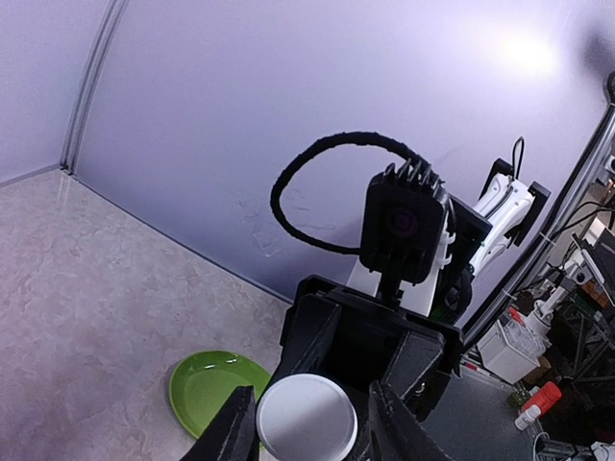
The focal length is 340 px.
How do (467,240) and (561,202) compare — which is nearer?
(467,240)

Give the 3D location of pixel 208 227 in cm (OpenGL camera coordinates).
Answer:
(-21.1, 0.8, -69.5)

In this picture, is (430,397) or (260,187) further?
(260,187)

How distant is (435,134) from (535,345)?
58.3 centimetres

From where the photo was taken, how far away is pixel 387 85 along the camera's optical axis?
21.73 inches

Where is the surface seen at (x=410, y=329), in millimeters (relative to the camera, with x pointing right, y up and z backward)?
(50, -48, -156)

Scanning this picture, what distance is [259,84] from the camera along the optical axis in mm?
581

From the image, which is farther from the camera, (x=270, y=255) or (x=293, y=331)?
(x=270, y=255)

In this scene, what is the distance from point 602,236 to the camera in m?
3.13

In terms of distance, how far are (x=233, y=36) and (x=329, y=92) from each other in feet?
0.70

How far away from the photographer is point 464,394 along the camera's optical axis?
611 millimetres

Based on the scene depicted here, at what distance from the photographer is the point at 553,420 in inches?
81.26

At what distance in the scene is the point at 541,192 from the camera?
1.230ft

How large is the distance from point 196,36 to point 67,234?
434 millimetres

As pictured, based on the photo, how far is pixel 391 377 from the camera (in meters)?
0.13

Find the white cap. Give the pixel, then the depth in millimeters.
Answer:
(306, 418), 86 millimeters

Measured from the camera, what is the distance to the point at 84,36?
1.675 ft

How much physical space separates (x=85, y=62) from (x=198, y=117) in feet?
1.01
